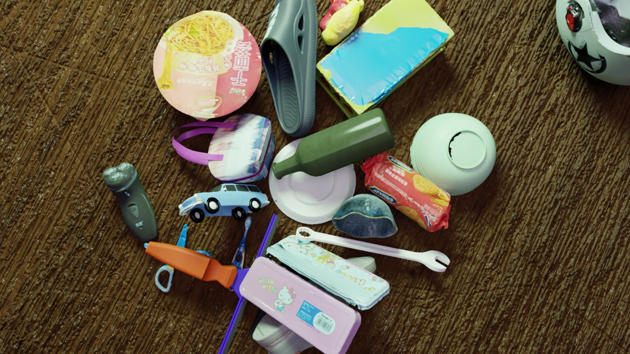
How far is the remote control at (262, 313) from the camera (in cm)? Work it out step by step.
Edges: (292, 268), (249, 333)
Physical size parallel to the image plane ≈ 13.6 cm
Size in pixels = √((292 - 249)² + (333 - 268)²) = 78 px
Focal length ≈ 450 px
Depth = focal length × physical size / size in pixels = 450 × 13.6 / 78 = 78.5 cm
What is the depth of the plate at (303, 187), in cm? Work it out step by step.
Edges: (276, 155), (353, 195)
Physical size parallel to the image plane ≈ 15.5 cm
Size in pixels = √((353 - 276)² + (195 - 155)²) = 87 px
Depth = focal length × physical size / size in pixels = 450 × 15.5 / 87 = 80.2 cm
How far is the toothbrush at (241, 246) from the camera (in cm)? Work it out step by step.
Edges: (248, 215), (237, 269)
Physical size parallel to the image plane ≈ 9.6 cm
Size in pixels = √((248 - 237)² + (269 - 215)²) = 55 px
Depth = focal length × physical size / size in pixels = 450 × 9.6 / 55 = 78.5 cm
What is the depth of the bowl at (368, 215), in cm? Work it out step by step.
Edges: (331, 219), (395, 220)
Physical size parallel to the image plane ≈ 10.8 cm
Size in pixels = √((395 - 331)² + (220 - 219)²) = 64 px
Depth = focal length × physical size / size in pixels = 450 × 10.8 / 64 = 75.9 cm
